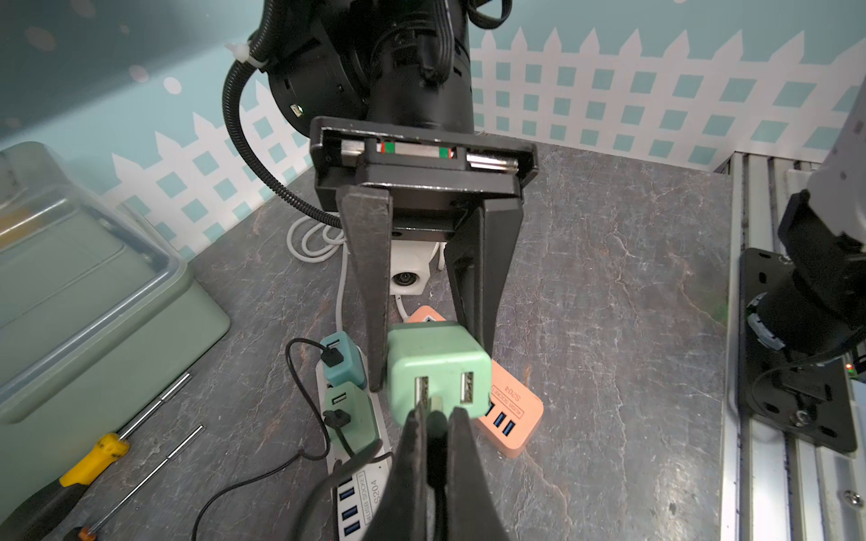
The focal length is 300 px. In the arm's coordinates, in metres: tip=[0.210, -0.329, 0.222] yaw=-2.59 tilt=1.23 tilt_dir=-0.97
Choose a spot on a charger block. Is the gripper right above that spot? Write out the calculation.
Charger block: at (438, 369)
Where the gripper would land: (480, 515)
Error right in the image ≈ -0.001 m
Error up in the image ≈ 0.024 m
Image right, in the arm's axes = (cos(yaw), sin(yaw)) = (cos(-2.59), sin(-2.59)) = (-0.852, -0.524)
Image up, in the arm's axes = (-sin(yaw), cos(yaw)) = (0.524, -0.852)
Move = error right · image right + error up · image up = -0.001 · (-0.852, -0.524) + 0.024 · (0.524, -0.852) = (0.013, -0.020) m
New position = tip + move = (0.210, -0.329) + (0.013, -0.020) = (0.223, -0.349) m
Length of the move = √(0.013² + (-0.020)²) = 0.024 m
Lined up (within 0.02 m)? 0.024 ≥ 0.02, so no
